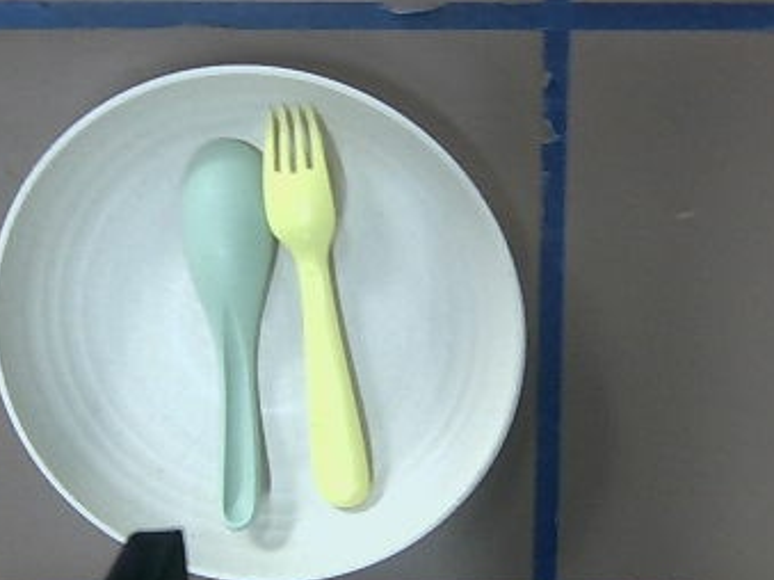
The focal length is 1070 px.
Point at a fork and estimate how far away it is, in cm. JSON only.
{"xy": [297, 174], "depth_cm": 38.2}
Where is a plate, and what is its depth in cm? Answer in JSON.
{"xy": [106, 361], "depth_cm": 41.3}
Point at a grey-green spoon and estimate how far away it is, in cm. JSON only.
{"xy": [227, 231], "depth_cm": 38.8}
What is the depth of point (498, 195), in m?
0.405
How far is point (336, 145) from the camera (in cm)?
39.7
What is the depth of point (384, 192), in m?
0.400
